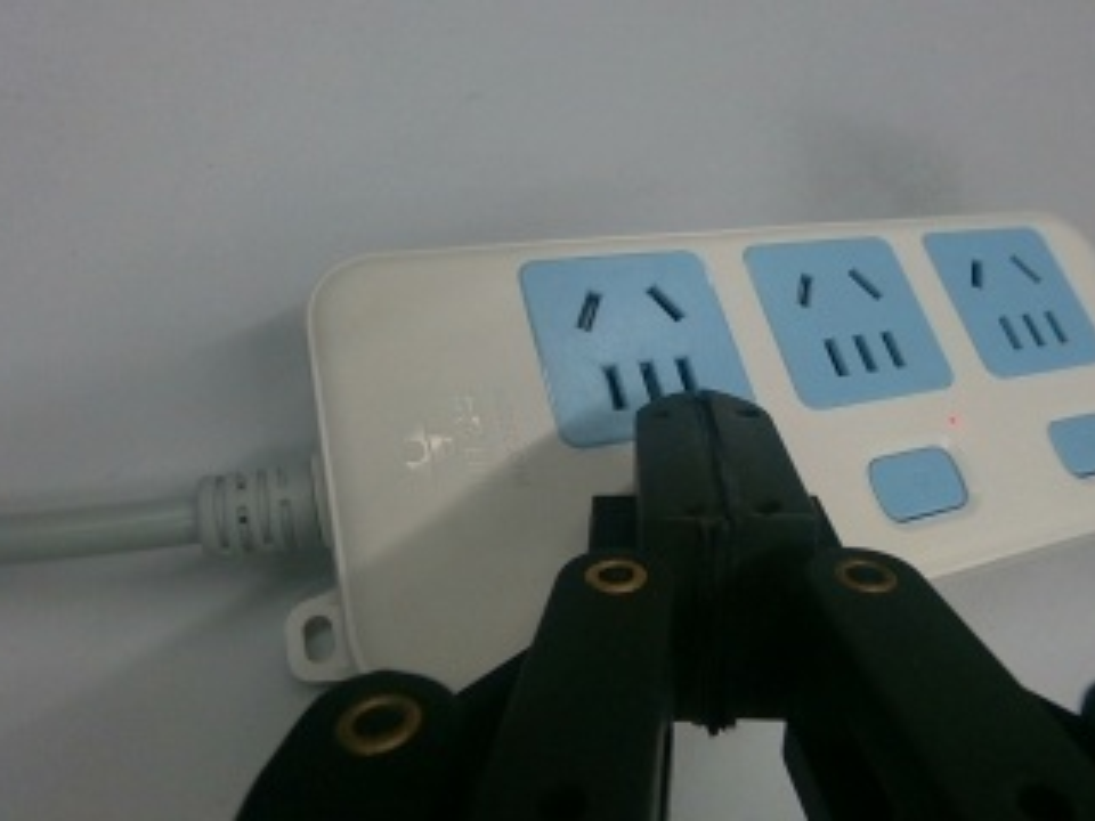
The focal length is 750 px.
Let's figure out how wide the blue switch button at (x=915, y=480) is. 10 millimeters
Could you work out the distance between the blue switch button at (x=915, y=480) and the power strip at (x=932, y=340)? 30 millimeters
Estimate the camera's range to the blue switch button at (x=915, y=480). 126 millimeters
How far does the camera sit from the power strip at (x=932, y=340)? 140 millimeters
